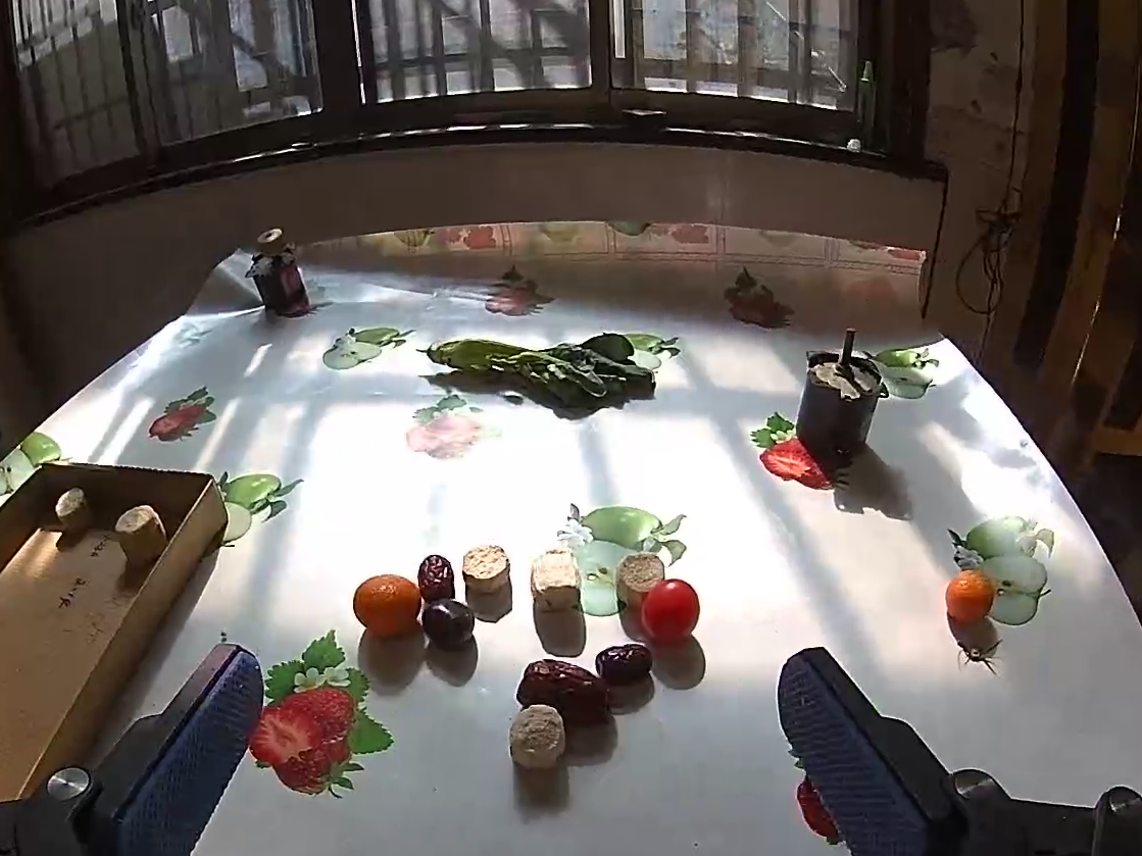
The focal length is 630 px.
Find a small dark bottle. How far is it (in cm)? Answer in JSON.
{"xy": [280, 279], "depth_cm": 68.9}
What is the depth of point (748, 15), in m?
1.019
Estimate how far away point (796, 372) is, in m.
0.522
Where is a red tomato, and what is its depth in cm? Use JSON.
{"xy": [669, 608], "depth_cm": 29.7}
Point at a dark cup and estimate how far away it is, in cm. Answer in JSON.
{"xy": [836, 401], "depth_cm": 39.6}
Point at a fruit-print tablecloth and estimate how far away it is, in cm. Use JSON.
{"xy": [632, 836], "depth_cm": 22.8}
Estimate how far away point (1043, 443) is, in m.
1.022
